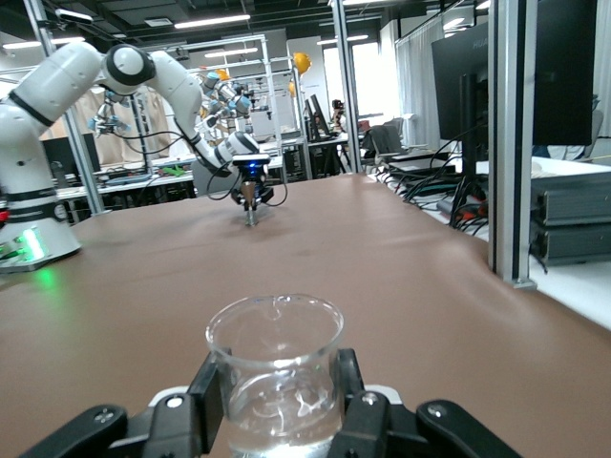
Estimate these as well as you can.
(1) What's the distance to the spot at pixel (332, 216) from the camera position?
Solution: 101.8 centimetres.
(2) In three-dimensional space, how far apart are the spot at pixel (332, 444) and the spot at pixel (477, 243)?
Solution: 65.6 centimetres.
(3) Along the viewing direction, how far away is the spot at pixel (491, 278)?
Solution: 54.5 centimetres.
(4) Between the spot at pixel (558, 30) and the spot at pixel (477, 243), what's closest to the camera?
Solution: The spot at pixel (477, 243).
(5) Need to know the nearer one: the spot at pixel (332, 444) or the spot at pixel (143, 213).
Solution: The spot at pixel (332, 444).
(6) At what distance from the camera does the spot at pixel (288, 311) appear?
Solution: 16.9 centimetres.
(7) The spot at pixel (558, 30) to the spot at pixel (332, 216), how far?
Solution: 65.2 centimetres.
